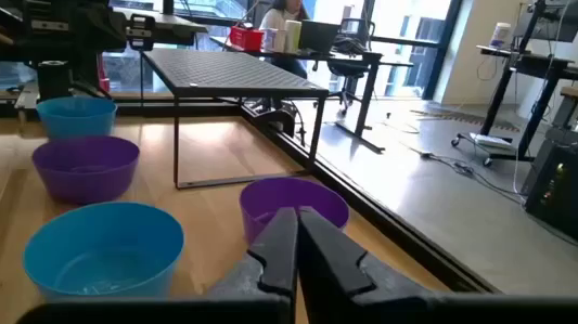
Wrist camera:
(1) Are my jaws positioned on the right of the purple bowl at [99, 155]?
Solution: Yep
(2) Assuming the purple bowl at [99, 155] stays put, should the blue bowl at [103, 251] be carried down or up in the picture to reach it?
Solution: up
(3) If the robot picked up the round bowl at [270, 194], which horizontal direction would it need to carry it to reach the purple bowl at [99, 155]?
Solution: left
